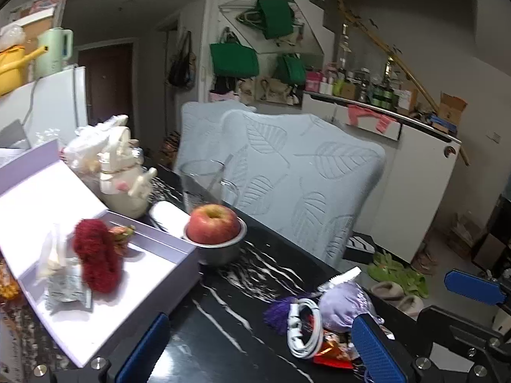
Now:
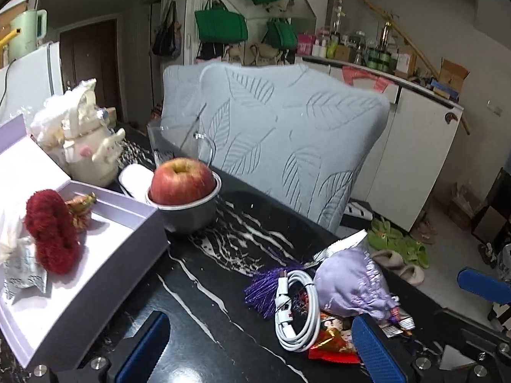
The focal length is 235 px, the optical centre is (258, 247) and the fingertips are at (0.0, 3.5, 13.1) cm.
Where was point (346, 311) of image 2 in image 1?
[342, 328]
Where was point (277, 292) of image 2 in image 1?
[289, 315]
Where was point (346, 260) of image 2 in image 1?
[343, 290]
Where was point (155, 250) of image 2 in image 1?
[191, 279]
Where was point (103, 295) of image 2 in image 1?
[150, 314]
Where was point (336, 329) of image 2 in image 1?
[335, 342]
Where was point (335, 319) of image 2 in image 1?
[334, 334]
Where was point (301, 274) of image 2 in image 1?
[308, 301]
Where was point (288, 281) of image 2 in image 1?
[299, 306]
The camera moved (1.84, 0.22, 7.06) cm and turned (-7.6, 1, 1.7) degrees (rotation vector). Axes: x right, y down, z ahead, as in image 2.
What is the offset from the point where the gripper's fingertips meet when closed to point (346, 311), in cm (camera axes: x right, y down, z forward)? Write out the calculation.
In image 1: (342, 328)
Lens distortion: too large to triangulate
Depth ≈ 17.5 cm
Right of the camera ≈ 7.1 cm
Down from the camera ≈ 5.2 cm
From the fingertips = (right, down, depth) − fingertips = (7.1, 5.2, 17.5) − (0.0, 3.5, 13.1) = (7.1, 1.7, 4.4) cm
Would closing now pinch that exact spot? no
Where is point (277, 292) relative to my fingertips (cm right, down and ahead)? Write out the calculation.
In image 1: (289, 315)
Lens distortion: too large to triangulate
Depth ≈ 22.9 cm
Right of the camera = (x − centre x) × depth / focal length = (277 − 258) × 22.9 / 235 = 1.9 cm
Down from the camera = (y − centre y) × depth / focal length = (292 − 247) × 22.9 / 235 = 4.4 cm
From the fingertips = (right, down, depth) − fingertips = (1.9, 4.4, 22.9) − (0.0, 3.5, 13.1) = (1.9, 0.9, 9.8) cm
Would closing now pinch that exact spot? no
